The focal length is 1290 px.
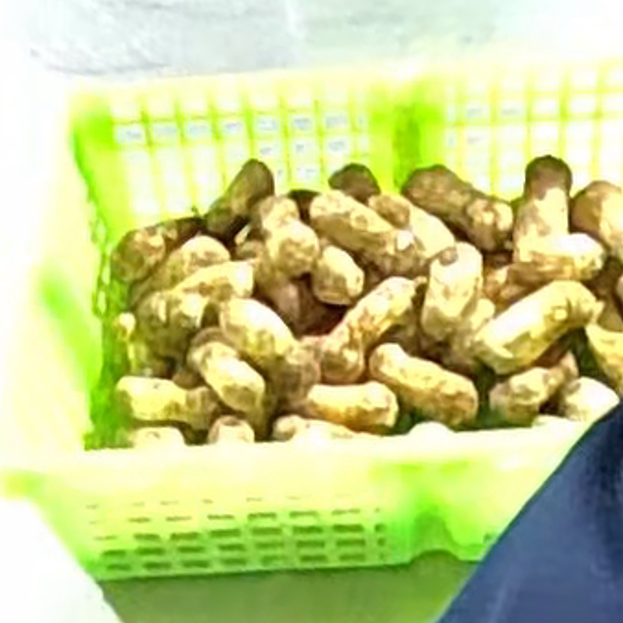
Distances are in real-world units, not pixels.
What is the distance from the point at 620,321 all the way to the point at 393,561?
153 millimetres

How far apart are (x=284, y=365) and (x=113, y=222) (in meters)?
0.135

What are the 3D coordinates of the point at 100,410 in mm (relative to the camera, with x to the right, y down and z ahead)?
(-99, 45, 612)

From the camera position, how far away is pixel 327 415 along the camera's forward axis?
0.578m

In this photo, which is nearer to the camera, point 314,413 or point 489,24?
point 314,413

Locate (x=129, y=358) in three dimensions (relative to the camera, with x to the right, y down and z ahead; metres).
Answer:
(-0.085, 0.021, 0.607)

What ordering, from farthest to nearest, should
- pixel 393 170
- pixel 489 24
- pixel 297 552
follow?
pixel 489 24
pixel 393 170
pixel 297 552

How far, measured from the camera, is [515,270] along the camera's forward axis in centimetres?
59.6

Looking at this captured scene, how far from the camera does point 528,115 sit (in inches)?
24.21

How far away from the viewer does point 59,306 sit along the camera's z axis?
1.830 ft

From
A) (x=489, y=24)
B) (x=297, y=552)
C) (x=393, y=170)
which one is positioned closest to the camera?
(x=297, y=552)

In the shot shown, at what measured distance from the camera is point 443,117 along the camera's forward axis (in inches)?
24.30

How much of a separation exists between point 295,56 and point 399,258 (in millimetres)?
259

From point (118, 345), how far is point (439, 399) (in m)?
0.159

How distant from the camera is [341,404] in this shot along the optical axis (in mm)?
580

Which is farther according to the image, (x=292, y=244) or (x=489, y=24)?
(x=489, y=24)

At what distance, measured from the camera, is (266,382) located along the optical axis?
1.868 feet

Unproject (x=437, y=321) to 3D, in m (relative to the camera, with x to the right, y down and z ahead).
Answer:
(0.057, 0.004, 0.582)

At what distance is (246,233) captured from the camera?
25.26 inches

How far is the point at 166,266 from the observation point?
61.4 centimetres

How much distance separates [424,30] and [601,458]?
514mm

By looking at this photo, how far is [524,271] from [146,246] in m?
0.180
